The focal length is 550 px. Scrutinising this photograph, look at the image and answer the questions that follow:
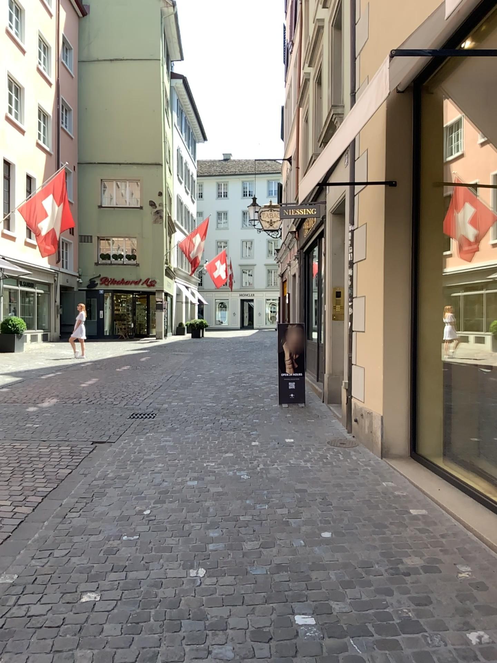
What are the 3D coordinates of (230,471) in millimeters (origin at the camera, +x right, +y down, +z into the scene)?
(-162, 1199, 4680)

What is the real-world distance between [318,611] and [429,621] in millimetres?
488

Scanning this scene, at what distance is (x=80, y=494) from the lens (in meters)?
4.17

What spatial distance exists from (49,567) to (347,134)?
2972 millimetres

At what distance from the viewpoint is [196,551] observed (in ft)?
10.4

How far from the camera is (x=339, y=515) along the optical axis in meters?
3.69

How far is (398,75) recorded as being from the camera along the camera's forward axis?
262 centimetres

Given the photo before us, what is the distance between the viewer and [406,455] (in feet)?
15.8

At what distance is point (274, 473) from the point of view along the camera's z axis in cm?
460

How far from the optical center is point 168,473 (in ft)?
15.2

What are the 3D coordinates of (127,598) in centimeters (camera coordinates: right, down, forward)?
(-60, 131, 269)

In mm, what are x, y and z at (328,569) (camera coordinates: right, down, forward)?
(419, 1272, 2930)

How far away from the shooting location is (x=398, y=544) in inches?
128

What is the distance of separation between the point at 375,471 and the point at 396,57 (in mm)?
3181

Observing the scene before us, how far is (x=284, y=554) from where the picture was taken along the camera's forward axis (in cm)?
312

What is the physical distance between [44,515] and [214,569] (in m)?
1.46
